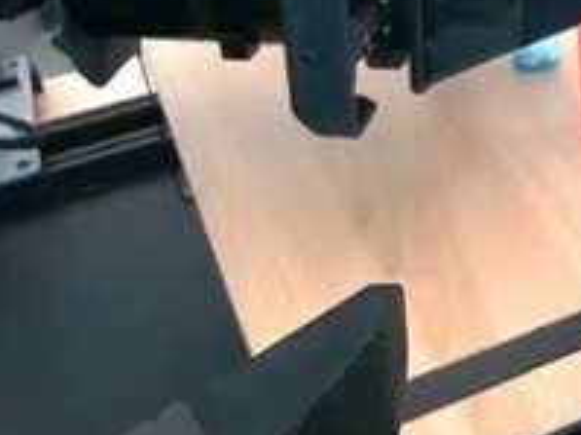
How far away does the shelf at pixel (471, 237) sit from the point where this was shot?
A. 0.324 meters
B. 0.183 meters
A

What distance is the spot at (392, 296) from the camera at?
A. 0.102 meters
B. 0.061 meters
A

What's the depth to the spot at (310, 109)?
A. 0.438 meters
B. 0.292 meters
B

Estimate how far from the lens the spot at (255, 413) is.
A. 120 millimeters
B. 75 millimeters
B

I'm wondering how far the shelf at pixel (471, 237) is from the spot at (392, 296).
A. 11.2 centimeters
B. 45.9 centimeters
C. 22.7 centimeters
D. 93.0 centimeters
C

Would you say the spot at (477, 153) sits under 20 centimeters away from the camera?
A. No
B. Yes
A

